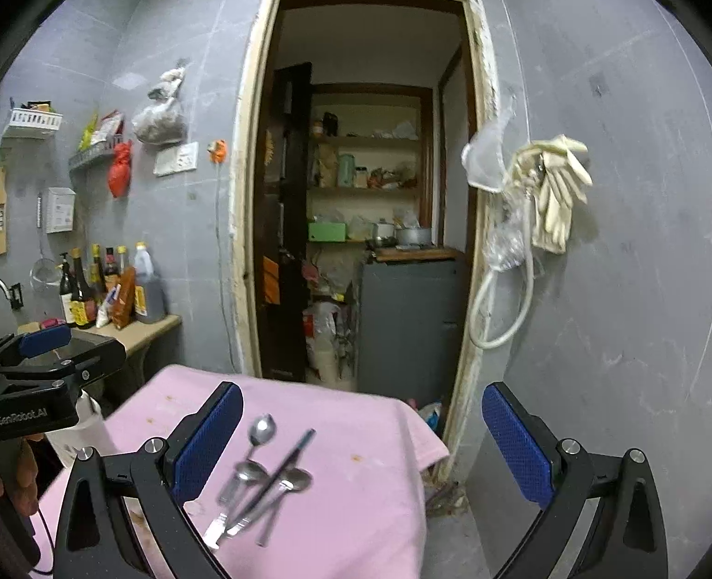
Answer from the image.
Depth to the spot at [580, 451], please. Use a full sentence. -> Looking through the camera, the spot at [580, 451] is about 5.3 cm away.
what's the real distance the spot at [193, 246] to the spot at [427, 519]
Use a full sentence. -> The real-world distance between the spot at [193, 246] and the spot at [427, 519] is approximately 127.0 cm.
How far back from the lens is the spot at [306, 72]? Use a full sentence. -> The spot at [306, 72] lies at roughly 132.7 cm from the camera.
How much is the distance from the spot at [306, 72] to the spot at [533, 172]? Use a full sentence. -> From the spot at [306, 72] to the spot at [533, 172] it is 148.4 cm.
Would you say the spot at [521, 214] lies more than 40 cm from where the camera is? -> yes
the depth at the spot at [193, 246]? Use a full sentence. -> In camera coordinates, the spot at [193, 246] has a depth of 74.6 cm.
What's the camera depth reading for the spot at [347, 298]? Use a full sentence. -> As far as I can tell, the spot at [347, 298] is 181.1 cm from the camera.
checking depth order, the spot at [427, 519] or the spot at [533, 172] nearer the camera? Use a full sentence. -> Looking at the spot at [427, 519] and the spot at [533, 172], what sits nearer the lens is the spot at [533, 172].
